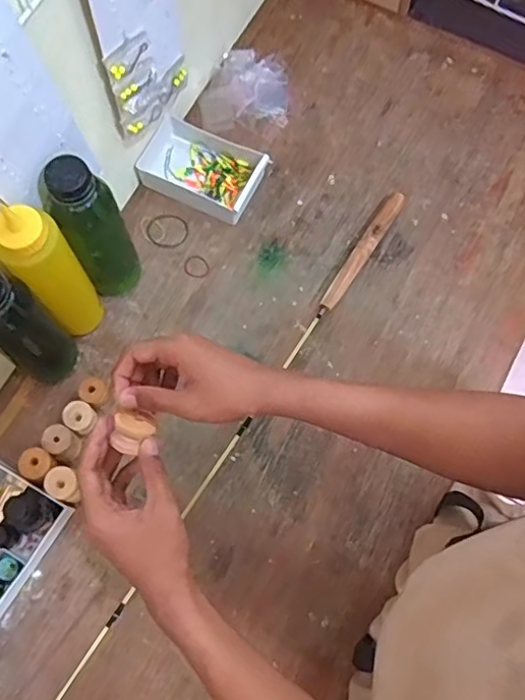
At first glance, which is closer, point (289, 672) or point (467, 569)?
point (467, 569)

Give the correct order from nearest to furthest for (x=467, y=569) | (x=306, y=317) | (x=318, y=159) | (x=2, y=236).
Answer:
(x=467, y=569) → (x=2, y=236) → (x=306, y=317) → (x=318, y=159)

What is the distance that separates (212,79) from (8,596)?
26.15 inches

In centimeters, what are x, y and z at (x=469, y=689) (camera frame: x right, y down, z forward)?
(11.3, 18.6, 30.3)

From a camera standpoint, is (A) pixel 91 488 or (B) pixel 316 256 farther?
(B) pixel 316 256

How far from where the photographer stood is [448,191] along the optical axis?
74.3cm

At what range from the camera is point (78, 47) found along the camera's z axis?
551 mm

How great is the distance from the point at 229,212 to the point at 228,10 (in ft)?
0.845

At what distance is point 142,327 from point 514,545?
47.4 cm

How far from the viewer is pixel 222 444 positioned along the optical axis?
63.5cm

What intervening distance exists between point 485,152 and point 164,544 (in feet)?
2.058

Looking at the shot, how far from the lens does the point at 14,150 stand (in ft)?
1.620

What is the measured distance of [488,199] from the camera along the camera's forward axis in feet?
2.434

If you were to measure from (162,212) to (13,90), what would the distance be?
0.280 m

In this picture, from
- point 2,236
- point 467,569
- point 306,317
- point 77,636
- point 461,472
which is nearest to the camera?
point 467,569

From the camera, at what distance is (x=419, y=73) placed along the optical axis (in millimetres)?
789

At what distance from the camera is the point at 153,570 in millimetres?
416

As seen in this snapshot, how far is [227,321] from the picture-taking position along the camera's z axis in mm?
673

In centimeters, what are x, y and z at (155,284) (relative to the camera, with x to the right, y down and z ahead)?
(-12.6, -7.5, 68.8)

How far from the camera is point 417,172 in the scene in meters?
0.747

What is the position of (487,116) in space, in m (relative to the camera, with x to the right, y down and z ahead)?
(0.284, -0.291, 0.776)

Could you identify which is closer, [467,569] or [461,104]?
[467,569]

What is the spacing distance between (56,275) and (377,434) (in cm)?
34.9
